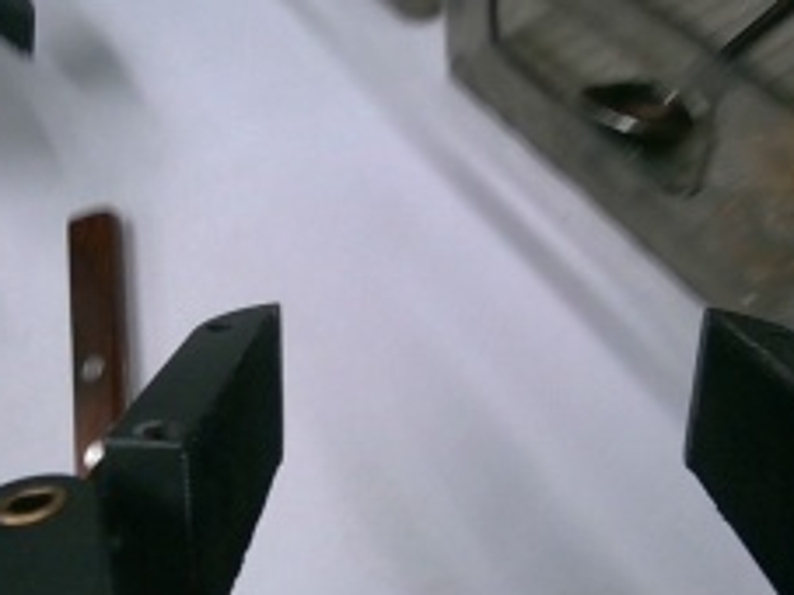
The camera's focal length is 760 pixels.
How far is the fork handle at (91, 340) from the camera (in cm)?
21.7
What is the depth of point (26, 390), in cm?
22.3
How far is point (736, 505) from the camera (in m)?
0.091
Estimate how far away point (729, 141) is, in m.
0.167
